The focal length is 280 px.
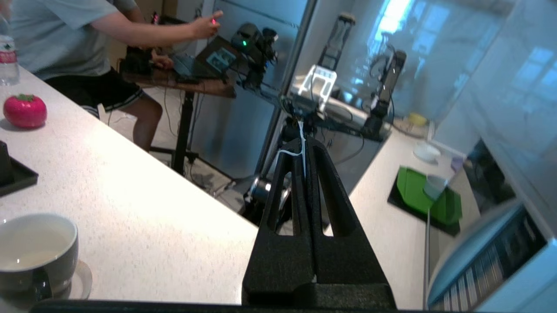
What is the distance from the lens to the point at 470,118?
1.099m

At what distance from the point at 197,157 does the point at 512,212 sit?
1.948m

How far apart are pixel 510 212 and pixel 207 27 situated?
3.769 feet

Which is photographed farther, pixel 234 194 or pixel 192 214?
pixel 234 194

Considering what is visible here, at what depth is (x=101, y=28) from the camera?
42.00 inches

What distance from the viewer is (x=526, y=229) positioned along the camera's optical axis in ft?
0.961

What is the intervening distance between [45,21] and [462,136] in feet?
5.525

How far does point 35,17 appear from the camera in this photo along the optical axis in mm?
1031

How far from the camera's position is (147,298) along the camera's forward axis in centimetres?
40.9

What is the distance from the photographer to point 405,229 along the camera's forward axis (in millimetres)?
657

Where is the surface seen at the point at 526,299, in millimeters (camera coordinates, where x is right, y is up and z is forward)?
(241, -140, 276)

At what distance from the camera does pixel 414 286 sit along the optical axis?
0.523m

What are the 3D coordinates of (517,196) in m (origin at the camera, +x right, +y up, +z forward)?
(0.278, -0.046, 0.329)

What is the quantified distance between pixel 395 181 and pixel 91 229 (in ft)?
2.502

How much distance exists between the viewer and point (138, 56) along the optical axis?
1.269m

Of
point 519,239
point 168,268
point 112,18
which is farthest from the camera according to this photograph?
point 112,18

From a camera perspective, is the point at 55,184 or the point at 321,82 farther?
the point at 321,82

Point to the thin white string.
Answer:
[300,150]
